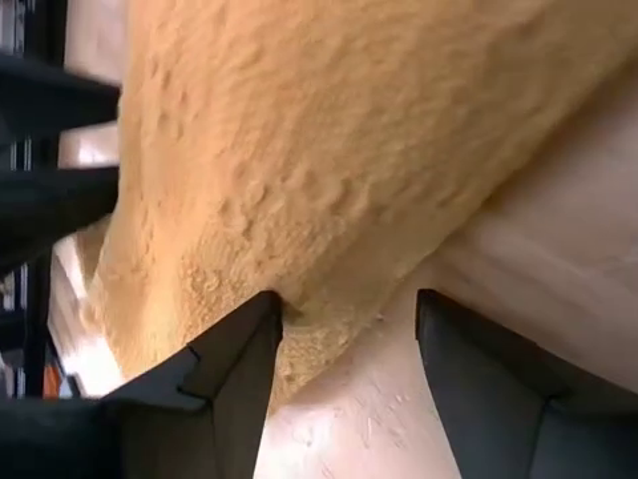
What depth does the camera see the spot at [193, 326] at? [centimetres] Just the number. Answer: 13.7
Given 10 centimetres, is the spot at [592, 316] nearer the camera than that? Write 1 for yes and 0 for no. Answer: 1
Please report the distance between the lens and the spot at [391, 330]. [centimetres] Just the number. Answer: 11.5
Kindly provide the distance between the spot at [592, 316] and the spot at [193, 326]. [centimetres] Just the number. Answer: 10.8
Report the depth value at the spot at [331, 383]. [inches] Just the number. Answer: 5.2
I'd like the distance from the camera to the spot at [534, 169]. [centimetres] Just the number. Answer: 8.6
